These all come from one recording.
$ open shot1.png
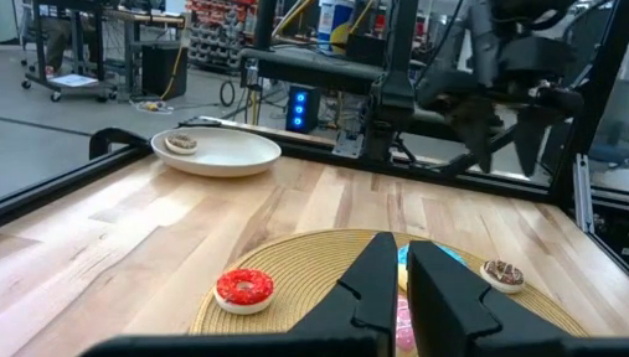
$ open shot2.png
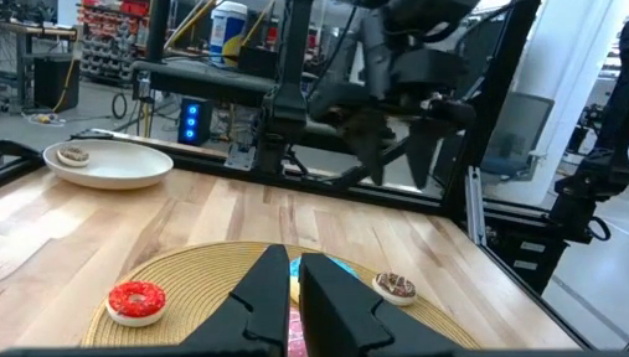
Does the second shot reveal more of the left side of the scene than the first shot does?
No
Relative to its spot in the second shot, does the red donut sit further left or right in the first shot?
Right
